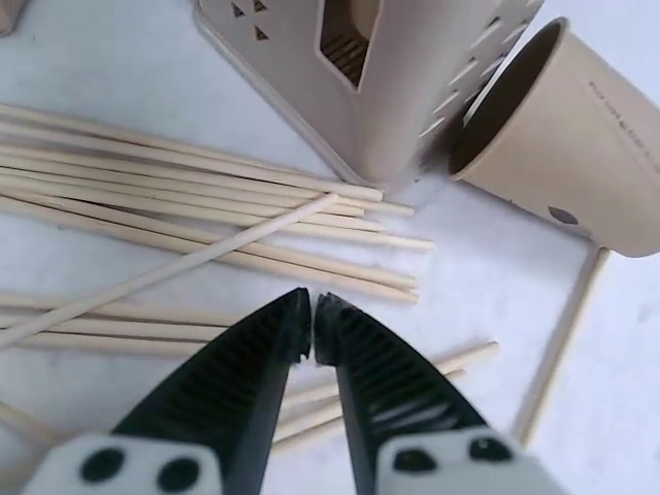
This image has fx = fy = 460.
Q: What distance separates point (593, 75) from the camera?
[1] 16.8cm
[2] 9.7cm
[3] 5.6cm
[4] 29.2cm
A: 1
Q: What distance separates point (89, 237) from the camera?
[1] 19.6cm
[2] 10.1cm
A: 1
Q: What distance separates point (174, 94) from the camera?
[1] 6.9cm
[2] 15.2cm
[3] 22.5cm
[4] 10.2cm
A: 3
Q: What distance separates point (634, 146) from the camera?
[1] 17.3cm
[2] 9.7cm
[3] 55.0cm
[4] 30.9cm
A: 1
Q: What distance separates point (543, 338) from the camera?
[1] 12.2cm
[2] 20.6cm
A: 2
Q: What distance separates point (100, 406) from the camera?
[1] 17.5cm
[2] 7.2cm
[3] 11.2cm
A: 1
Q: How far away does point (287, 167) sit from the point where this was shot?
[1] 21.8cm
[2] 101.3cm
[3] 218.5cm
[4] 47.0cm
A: 1
